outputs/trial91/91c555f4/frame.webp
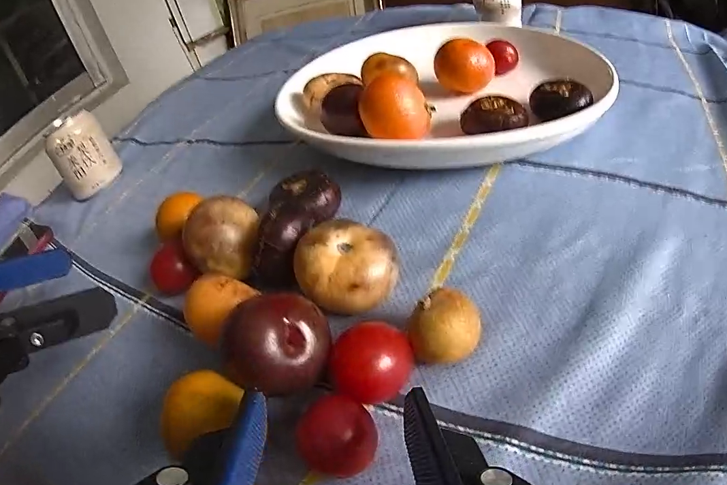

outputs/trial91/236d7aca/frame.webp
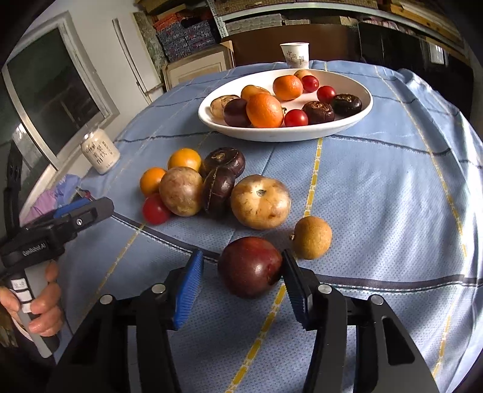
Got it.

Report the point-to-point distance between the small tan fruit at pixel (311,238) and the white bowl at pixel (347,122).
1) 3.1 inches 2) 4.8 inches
2) 4.8 inches
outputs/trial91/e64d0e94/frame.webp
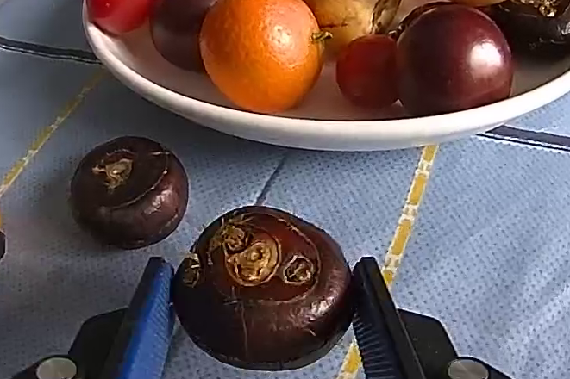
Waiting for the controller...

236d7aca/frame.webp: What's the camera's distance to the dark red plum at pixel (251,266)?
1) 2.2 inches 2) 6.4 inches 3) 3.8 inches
3) 3.8 inches
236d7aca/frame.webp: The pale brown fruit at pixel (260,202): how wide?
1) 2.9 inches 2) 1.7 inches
2) 1.7 inches
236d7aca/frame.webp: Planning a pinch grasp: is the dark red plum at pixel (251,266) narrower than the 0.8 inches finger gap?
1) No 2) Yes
1) No
